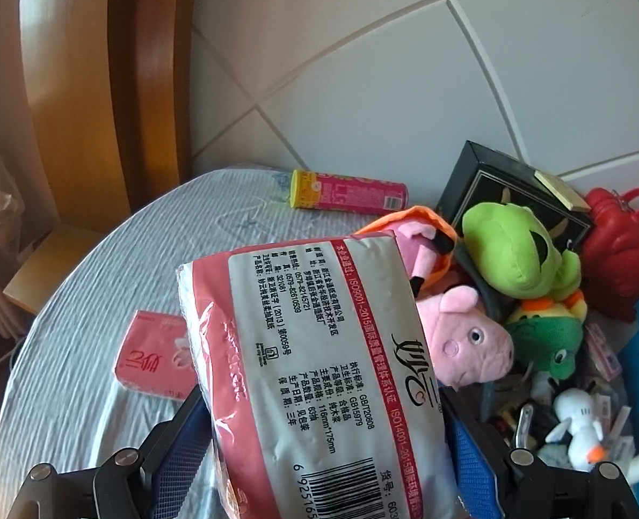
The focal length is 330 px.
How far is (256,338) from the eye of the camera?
91 millimetres

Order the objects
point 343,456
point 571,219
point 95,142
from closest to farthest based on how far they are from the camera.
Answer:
point 343,456 < point 571,219 < point 95,142

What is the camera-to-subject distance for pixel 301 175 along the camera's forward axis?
56.7 centimetres

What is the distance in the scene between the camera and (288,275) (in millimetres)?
104

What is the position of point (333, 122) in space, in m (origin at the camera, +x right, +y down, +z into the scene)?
(0.027, -0.279, 0.631)

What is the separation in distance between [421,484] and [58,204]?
1.013 metres

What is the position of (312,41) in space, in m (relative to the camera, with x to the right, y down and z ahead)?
(-0.014, -0.411, 0.524)

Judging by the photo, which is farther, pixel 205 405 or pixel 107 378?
pixel 107 378

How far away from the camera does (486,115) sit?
540 millimetres

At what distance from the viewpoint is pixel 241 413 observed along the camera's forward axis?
81 mm

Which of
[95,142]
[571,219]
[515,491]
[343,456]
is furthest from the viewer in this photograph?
[95,142]

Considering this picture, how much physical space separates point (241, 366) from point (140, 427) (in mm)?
312

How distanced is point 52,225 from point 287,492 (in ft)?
3.701

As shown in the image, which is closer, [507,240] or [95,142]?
[507,240]

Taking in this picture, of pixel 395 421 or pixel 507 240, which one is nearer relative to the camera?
pixel 395 421

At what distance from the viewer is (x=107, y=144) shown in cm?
56.4

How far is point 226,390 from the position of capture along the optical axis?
3.31 inches

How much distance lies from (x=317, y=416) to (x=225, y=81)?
2.291ft

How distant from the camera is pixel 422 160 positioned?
2.109 feet

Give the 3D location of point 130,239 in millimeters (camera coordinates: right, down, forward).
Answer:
(-315, -42, 492)

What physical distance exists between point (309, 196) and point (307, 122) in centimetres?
18.8

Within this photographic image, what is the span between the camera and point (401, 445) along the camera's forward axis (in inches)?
3.17

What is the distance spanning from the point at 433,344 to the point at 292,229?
0.344m
